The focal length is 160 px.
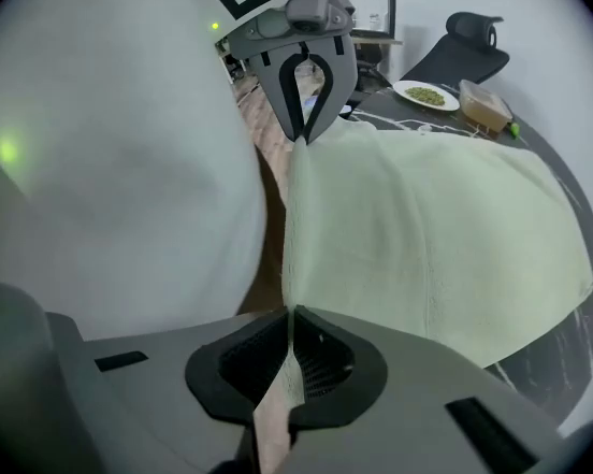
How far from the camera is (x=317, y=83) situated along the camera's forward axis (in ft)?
6.127

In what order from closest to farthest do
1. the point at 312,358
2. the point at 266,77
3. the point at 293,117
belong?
the point at 312,358 < the point at 266,77 < the point at 293,117

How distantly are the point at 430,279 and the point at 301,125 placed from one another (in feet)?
0.685

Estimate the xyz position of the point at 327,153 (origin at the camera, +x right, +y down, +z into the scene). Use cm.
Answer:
(3.4, -9.2, 16.6)

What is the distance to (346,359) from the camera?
5.8 centimetres

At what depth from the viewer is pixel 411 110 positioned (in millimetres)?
225

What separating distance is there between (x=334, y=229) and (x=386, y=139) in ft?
0.506

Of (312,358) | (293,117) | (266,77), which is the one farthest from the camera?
(293,117)

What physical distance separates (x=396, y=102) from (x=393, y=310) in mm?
374

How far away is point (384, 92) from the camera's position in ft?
0.854

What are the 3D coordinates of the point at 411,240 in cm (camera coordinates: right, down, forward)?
(11.5, 0.4, 14.4)

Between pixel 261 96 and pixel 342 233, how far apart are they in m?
2.842

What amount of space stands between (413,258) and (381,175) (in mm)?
91

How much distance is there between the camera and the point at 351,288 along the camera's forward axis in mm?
130

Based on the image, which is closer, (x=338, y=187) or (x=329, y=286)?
(x=329, y=286)

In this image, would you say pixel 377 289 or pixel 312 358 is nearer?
pixel 312 358

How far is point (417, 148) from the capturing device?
176 millimetres

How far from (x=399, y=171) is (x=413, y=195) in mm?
31

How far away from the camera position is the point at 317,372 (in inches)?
3.01

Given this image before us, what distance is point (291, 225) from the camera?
133 mm

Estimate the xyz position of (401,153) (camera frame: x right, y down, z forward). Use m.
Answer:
(0.136, -0.107, 0.175)

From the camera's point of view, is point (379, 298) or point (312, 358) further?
point (379, 298)

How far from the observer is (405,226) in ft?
0.483
